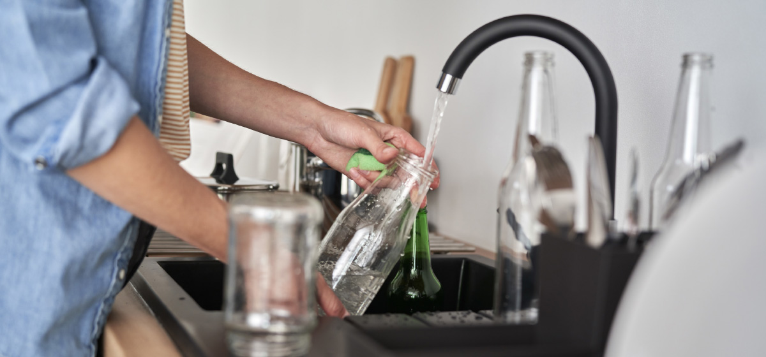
Question: Which is more close to camera, the green sponge located at 365,160 or the shirt cuff located at 90,121?
Answer: The shirt cuff.

Question: Measure the width of the glass jar located at 373,231 from the image. Give it in m.
Answer: Approximately 0.08 m.

Question: Check the length of the glass jar located at 373,231. Give it in m.
Answer: Approximately 0.19 m.

Question: Depth reading at the cooking pot located at 232,180? Give it in m.
Answer: Approximately 1.81 m.

Question: Now find how far the shirt cuff located at 90,121 is from the cooking pot located at 232,180. Give it in m.
Answer: Approximately 0.87 m.

Question: Guess the length of the tall clear bottle located at 524,196. Give it in m.
Answer: Approximately 0.27 m.

Question: The tall clear bottle located at 524,196 is how far from the green sponge located at 365,160? Give it in m.
Answer: Approximately 0.33 m.

